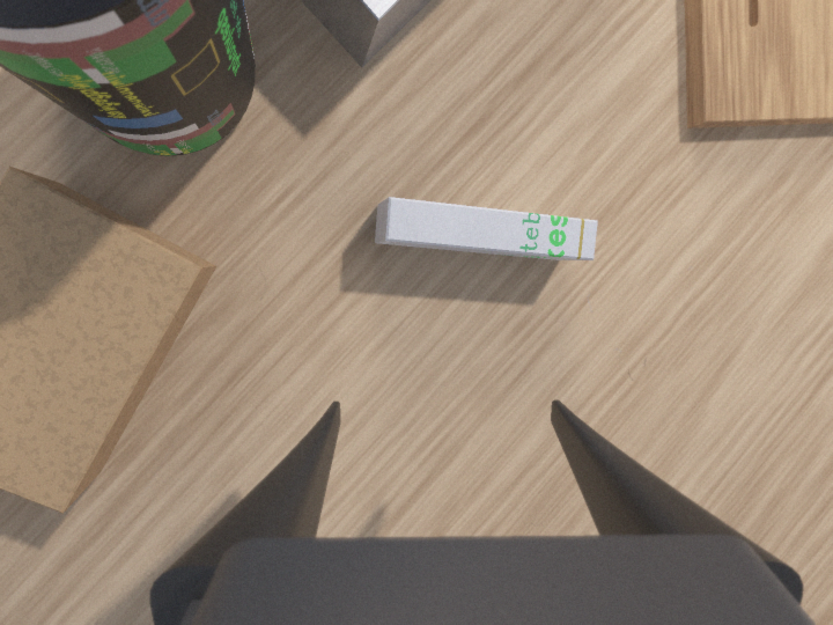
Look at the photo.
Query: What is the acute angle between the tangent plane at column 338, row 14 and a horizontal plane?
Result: approx. 90 degrees
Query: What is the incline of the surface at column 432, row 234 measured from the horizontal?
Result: approx. 0 degrees
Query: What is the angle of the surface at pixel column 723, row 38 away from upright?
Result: approx. 90 degrees
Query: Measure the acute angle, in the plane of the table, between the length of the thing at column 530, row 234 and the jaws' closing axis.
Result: approx. 5 degrees
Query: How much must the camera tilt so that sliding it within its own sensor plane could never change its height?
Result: approx. 14 degrees
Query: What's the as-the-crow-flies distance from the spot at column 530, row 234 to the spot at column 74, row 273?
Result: approx. 6.1 inches
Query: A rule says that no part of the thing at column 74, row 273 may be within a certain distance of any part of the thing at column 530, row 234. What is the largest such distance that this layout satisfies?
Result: approx. 2.4 inches
